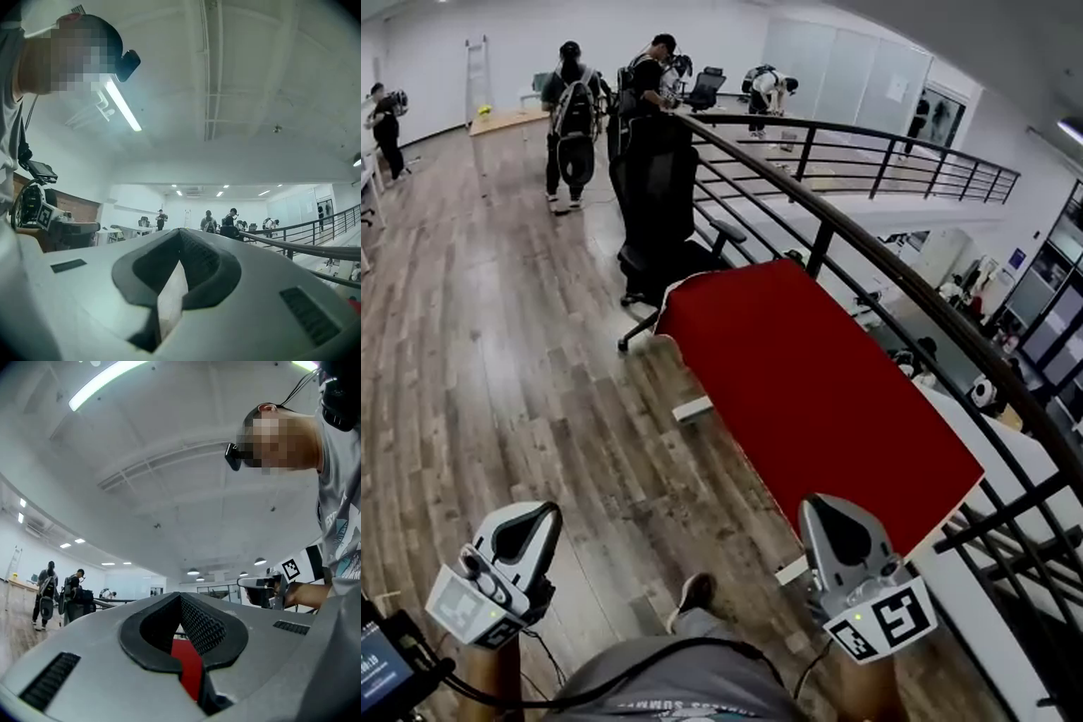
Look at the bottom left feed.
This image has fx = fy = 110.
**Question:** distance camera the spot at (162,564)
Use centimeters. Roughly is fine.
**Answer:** The spot at (162,564) sits about 572 centimeters away.

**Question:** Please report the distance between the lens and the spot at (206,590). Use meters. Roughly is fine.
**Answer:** It's about 8.34 meters away.

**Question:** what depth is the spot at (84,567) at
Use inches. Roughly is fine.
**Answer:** The camera is 229 inches from the spot at (84,567).

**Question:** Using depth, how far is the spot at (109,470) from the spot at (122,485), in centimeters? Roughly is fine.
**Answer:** Roughly 63 centimeters in a straight line.

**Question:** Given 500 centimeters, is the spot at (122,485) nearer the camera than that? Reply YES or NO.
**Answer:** YES.

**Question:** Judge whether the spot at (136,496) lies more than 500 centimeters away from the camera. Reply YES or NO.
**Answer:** NO.

